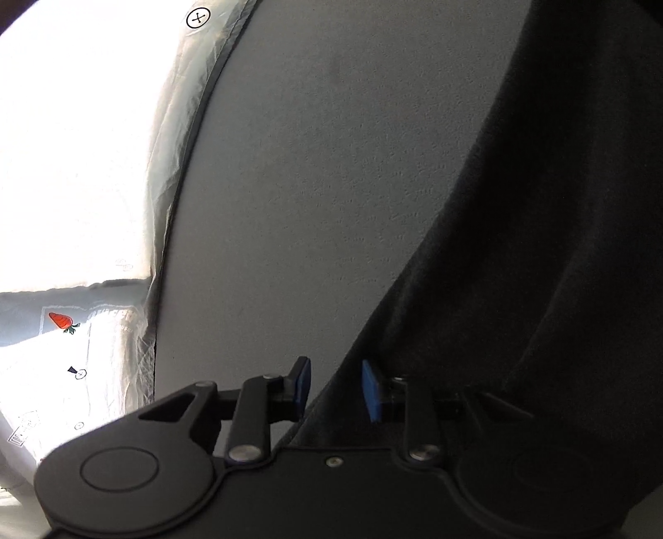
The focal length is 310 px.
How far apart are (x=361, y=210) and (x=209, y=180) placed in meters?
0.19

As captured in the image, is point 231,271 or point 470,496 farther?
point 231,271

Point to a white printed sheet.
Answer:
(74, 165)

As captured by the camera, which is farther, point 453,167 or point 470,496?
point 453,167

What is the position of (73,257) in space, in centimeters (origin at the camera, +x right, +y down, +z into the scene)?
(-33.8, -3.8, 28.6)

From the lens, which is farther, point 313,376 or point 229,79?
point 229,79

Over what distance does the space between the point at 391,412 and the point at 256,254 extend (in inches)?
6.67

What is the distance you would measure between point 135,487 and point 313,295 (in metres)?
0.15

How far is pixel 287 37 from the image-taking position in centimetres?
19.2

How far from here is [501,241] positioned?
98 millimetres

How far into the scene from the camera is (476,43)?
0.344ft

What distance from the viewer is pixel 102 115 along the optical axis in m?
0.22

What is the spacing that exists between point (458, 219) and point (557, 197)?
3.9 cm

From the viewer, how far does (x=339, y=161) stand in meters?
0.17

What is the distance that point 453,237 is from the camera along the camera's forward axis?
105mm

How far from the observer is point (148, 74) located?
0.23 m

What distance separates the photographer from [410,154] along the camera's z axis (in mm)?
138

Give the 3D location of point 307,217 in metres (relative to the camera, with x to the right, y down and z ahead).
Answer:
(-0.019, -0.043, 0.188)
